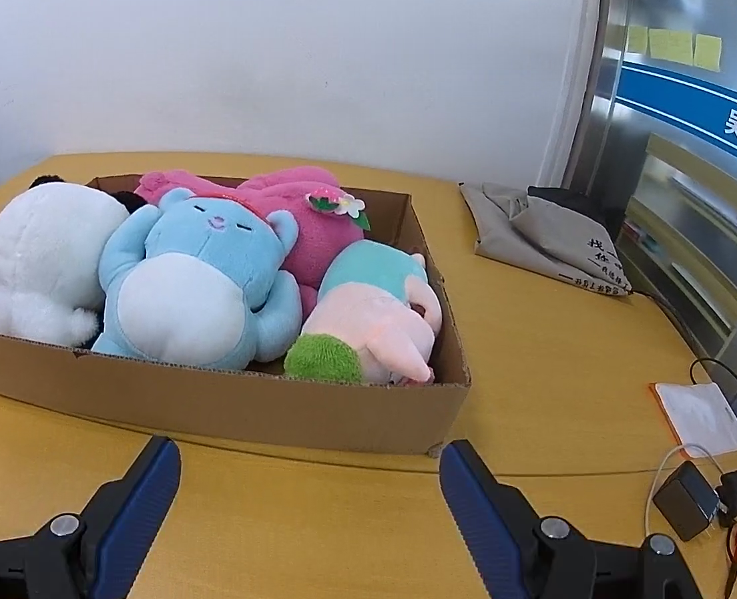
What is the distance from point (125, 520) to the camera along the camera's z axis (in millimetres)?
66

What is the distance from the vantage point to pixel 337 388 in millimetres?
250

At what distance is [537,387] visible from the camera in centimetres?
40.3

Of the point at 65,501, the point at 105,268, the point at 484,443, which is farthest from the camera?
the point at 484,443

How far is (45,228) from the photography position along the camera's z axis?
25.5 cm

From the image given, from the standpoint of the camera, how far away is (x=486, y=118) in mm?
889

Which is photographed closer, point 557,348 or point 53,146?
point 557,348

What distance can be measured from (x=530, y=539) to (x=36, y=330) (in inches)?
13.79

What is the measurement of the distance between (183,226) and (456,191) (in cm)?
73.3

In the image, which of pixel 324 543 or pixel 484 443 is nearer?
pixel 324 543

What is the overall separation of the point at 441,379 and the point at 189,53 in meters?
0.896

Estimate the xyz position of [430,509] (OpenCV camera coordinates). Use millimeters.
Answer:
(50, 151, 270)

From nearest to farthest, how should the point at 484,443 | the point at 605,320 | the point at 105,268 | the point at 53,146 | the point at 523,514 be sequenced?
the point at 523,514
the point at 105,268
the point at 484,443
the point at 605,320
the point at 53,146

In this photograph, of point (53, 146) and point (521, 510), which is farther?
point (53, 146)

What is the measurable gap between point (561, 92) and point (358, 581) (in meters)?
1.050

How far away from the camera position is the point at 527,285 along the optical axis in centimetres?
58.7

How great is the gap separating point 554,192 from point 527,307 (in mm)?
453

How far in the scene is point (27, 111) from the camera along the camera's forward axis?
0.755 m

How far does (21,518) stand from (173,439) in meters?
0.141

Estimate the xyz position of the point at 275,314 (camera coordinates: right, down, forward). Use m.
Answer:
(-0.077, 0.012, 0.334)

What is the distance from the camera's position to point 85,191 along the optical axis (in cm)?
29.3

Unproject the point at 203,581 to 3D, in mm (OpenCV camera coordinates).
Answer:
(-96, 173, 193)

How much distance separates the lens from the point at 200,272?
0.282 metres
